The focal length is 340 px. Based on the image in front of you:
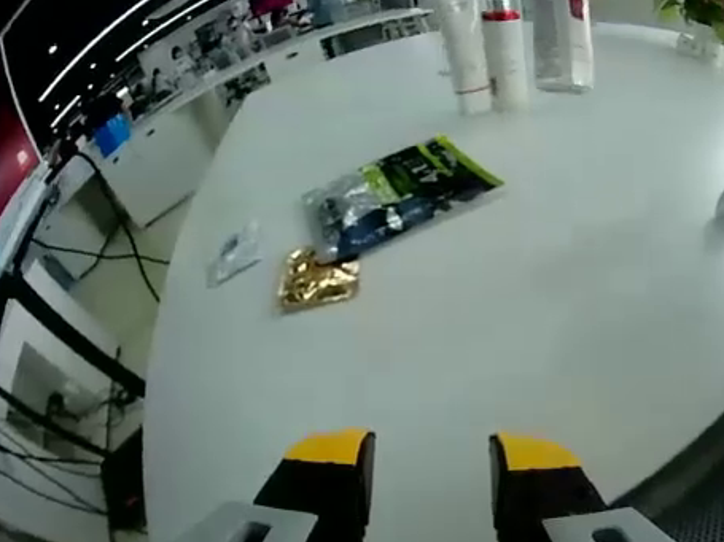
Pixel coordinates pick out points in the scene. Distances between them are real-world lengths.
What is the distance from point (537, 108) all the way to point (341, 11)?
3704 millimetres

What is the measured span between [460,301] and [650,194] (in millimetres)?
192

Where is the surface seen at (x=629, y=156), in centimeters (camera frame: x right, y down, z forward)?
(24.8, -11.6, 23.4)

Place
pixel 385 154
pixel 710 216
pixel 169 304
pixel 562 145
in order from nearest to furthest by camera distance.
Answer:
pixel 710 216, pixel 562 145, pixel 169 304, pixel 385 154

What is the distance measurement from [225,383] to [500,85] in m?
0.405

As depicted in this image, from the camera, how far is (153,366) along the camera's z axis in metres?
0.255

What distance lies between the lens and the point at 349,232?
0.872 ft

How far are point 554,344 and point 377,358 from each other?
10.0 centimetres

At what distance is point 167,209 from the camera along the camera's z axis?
2.511 metres

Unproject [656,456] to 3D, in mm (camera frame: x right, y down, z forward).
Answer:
(133, 90, 95)

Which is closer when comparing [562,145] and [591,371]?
[591,371]

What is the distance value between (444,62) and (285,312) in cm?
58.3

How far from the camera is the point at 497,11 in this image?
266 millimetres

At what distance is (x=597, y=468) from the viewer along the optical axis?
10.7 cm

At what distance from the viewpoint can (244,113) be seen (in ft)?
2.414

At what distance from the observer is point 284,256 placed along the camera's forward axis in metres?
0.281

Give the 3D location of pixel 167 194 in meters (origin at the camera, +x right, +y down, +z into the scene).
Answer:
(-1.652, -0.624, 2.430)

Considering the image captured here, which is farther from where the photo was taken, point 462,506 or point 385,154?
point 385,154

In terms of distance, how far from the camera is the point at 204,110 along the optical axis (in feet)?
8.114

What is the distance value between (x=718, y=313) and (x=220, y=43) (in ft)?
18.892

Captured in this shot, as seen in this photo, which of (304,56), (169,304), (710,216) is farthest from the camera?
(304,56)

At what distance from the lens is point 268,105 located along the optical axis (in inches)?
27.42

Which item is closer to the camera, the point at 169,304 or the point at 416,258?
the point at 416,258
